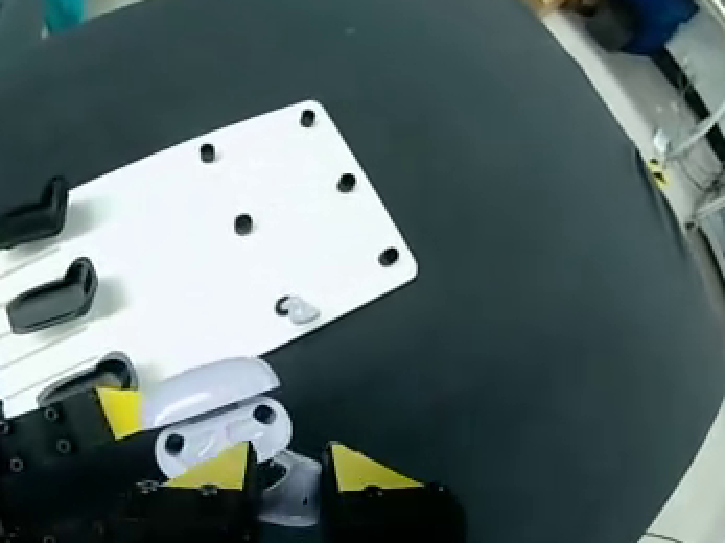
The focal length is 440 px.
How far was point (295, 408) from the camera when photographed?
0.884 feet

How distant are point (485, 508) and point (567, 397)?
0.378ft

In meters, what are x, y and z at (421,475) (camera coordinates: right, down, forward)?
(0.044, 0.140, 0.282)

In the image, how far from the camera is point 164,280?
258mm

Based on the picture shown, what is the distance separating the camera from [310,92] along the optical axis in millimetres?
341

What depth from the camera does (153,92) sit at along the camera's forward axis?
302 millimetres

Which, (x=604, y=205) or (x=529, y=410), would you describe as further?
(x=604, y=205)

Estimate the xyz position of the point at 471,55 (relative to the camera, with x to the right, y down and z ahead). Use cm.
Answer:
(12.1, -22.6, 41.8)

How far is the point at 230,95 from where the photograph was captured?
32.0 centimetres

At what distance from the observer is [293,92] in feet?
1.105

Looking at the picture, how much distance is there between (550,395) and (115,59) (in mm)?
460

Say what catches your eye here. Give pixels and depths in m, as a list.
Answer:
- table [515,155]: 0.389 m
- white board [245,203]: 0.289 m

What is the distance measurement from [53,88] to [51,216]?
14.5cm

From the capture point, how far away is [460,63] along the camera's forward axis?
16.04 inches

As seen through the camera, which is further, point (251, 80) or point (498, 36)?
point (498, 36)

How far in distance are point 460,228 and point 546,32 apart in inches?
14.13

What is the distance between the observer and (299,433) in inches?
10.46

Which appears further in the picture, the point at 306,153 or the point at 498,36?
the point at 498,36
